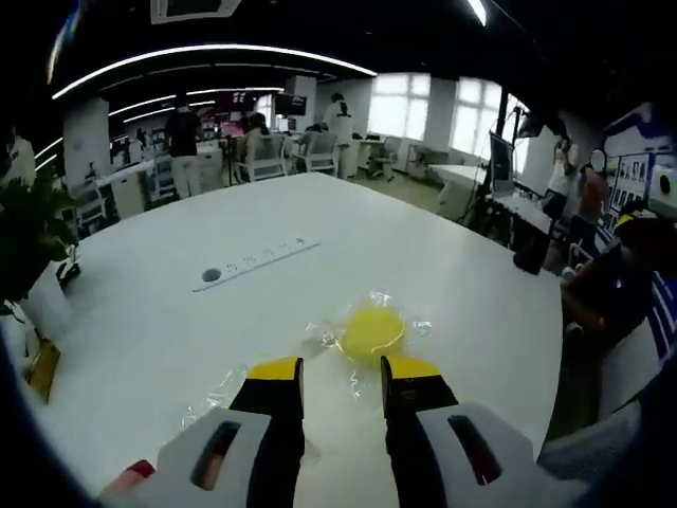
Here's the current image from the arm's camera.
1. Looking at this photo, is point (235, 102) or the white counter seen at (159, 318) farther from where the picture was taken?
point (235, 102)
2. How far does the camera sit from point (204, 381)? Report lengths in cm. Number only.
20.9
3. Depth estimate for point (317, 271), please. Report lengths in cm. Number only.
42.1
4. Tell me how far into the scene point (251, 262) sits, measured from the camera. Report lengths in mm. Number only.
427
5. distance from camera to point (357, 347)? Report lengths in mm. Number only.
243
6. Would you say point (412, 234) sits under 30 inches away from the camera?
Yes.
